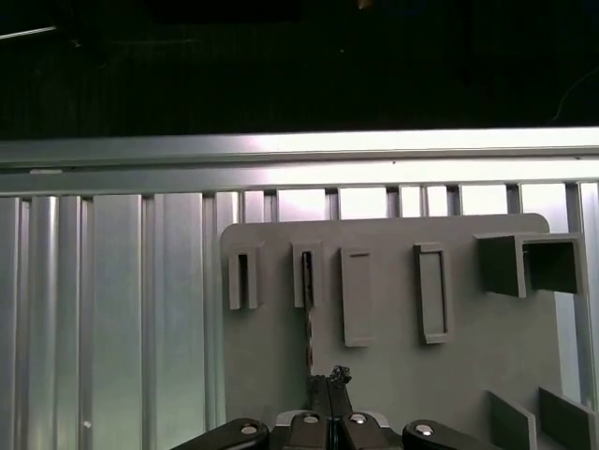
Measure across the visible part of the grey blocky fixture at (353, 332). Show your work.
Real span ≈ 20.9 cm
Edges: (223, 337), (556, 325)
Apparent span = √((556 - 223)² + (337 - 325)²) = 333 px
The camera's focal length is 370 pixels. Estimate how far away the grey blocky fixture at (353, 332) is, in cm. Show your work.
Depth = focal length · real span / apparent span = 370 · 20.9 / 333 = 23.2 cm
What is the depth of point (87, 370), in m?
0.231
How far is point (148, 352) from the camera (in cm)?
23.2
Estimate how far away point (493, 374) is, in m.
0.227
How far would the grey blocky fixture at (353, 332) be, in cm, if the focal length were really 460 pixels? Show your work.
Depth = focal length · real span / apparent span = 460 · 20.9 / 333 = 28.9 cm
